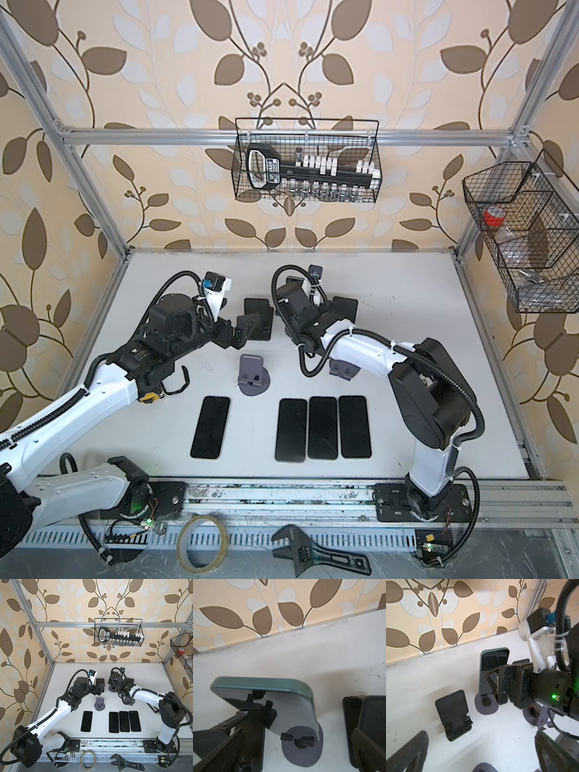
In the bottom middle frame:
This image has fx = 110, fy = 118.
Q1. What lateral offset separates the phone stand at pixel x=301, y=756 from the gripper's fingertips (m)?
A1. 0.006 to the right

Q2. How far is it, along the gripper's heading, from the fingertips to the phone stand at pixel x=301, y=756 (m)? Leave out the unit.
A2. 0.054

